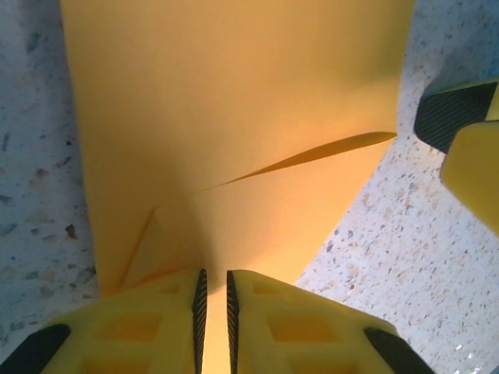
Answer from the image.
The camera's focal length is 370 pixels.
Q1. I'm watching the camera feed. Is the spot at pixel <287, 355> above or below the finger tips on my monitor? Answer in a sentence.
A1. The spot at pixel <287, 355> appears below the finger tips in the picture.

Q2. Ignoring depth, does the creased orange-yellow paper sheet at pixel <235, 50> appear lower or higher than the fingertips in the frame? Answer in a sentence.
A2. In the frame, the creased orange-yellow paper sheet at pixel <235, 50> appears higher than the fingertips.

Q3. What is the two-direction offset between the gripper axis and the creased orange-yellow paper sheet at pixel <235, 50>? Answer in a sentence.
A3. Centering the claw on the creased orange-yellow paper sheet at pixel <235, 50> means moving it 0.4 centimetres to the right and 5.5 centimetres up.

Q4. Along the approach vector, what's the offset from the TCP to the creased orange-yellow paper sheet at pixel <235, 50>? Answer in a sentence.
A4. Along the gripper's pointing direction, the creased orange-yellow paper sheet at pixel <235, 50> lies ahead of the fingertips by 1.8 centimetres.

